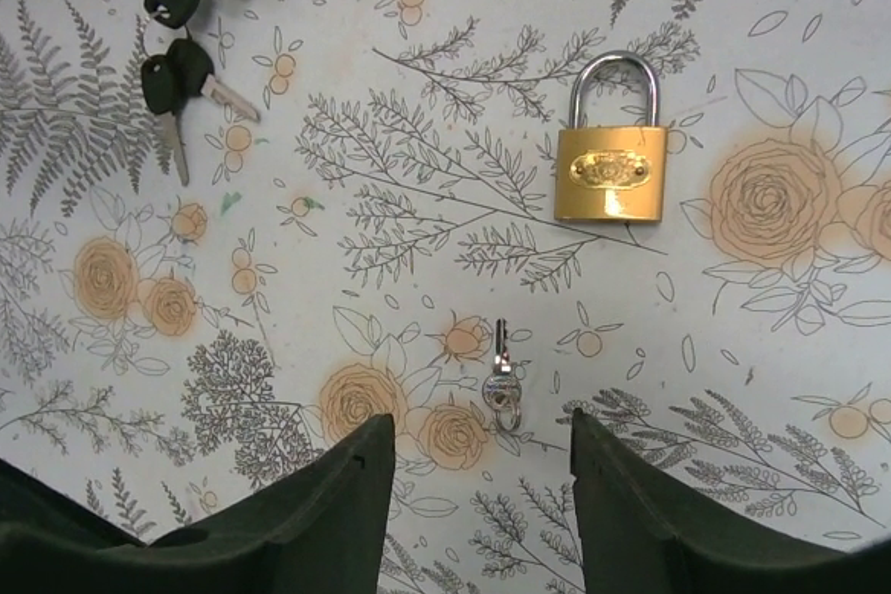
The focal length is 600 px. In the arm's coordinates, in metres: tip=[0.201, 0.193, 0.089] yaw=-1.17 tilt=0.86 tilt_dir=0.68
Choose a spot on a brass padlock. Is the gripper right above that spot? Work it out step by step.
Brass padlock: at (609, 168)
Where the gripper would land: (548, 391)
Gap right in the image ≈ 0.023 m
Gap up in the image ≈ 0.077 m
Image right, in the arm's axes = (cos(yaw), sin(yaw)) = (cos(-1.17), sin(-1.17)) = (0.390, -0.921)
Image up, in the arm's axes = (-sin(yaw), cos(yaw)) = (0.921, 0.390)
Move = gap right · image right + gap up · image up = 0.023 · (0.390, -0.921) + 0.077 · (0.921, 0.390) = (0.080, 0.009) m
New position = tip + move = (0.201, 0.193) + (0.080, 0.009) = (0.281, 0.202) m
Length of the move = √(0.080² + 0.009²) = 0.081 m
Lined up (within 0.02 m)? 0.081 ≥ 0.02, so no
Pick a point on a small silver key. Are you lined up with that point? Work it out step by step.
Small silver key: at (501, 390)
Where the gripper would land: (548, 391)
Gap right in the image ≈ -0.018 m
Gap up in the image ≈ 0.000 m
Image right, in the arm's axes = (cos(yaw), sin(yaw)) = (cos(-1.17), sin(-1.17)) = (0.390, -0.921)
Image up, in the arm's axes = (-sin(yaw), cos(yaw)) = (0.921, 0.390)
Move = gap right · image right + gap up · image up = -0.018 · (0.390, -0.921) + 0.000 · (0.921, 0.390) = (-0.007, 0.017) m
New position = tip + move = (0.201, 0.193) + (-0.007, 0.017) = (0.194, 0.210) m
Length of the move = √((-0.007)² + 0.017²) = 0.018 m
Lined up (within 0.02 m)? 0.018 < 0.02, so yes
